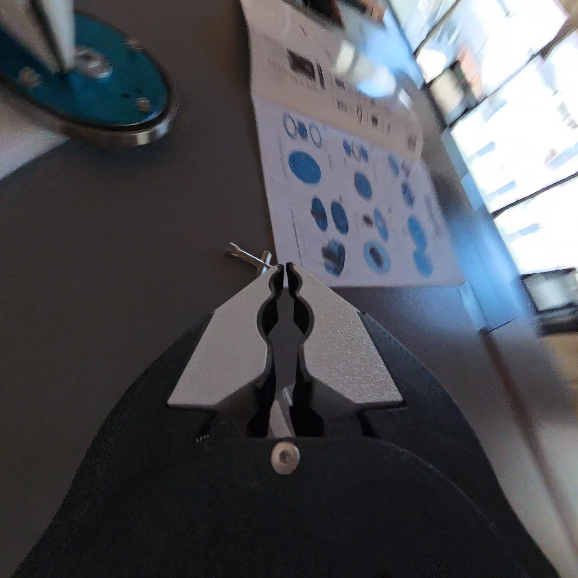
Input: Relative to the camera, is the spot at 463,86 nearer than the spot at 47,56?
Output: Nope.
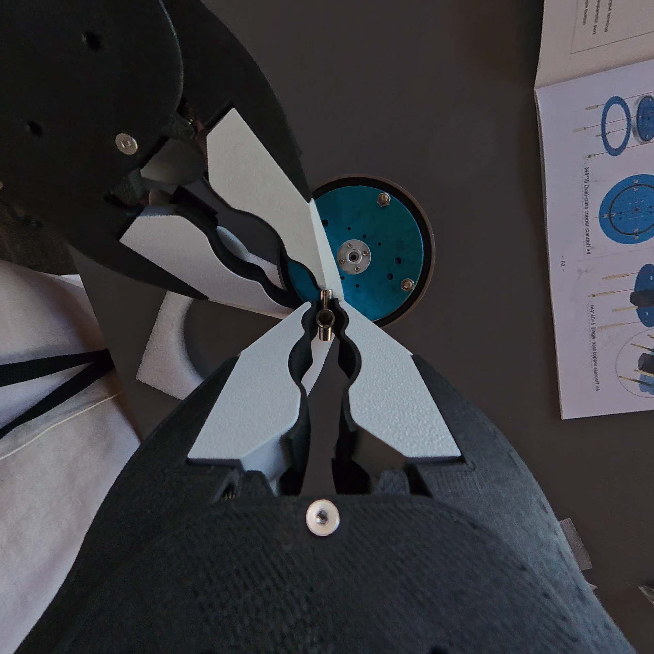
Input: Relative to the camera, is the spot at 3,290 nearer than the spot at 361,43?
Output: Nope.
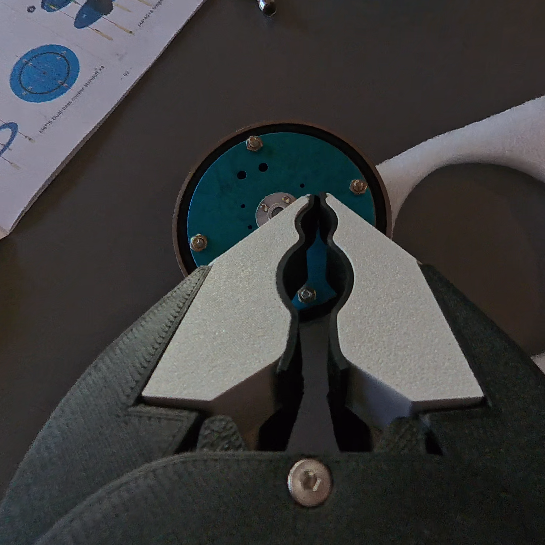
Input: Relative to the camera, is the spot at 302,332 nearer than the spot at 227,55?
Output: Yep.
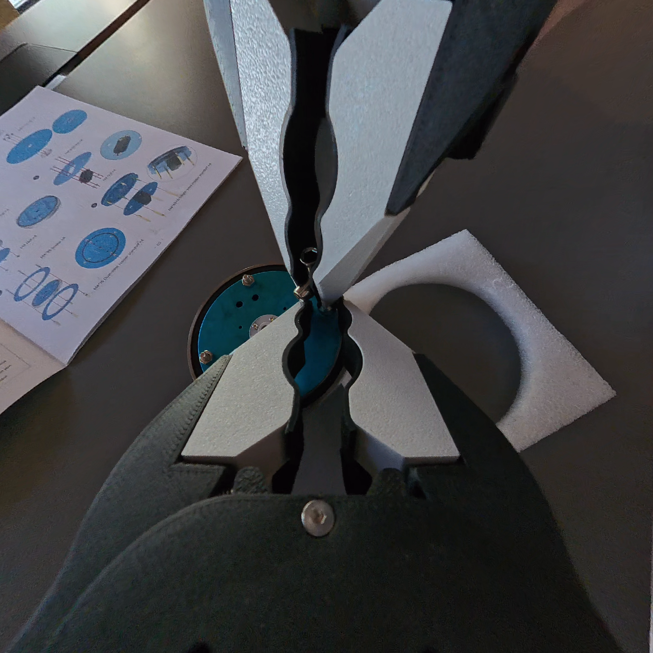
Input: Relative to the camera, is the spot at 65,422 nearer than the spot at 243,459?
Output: Nope.
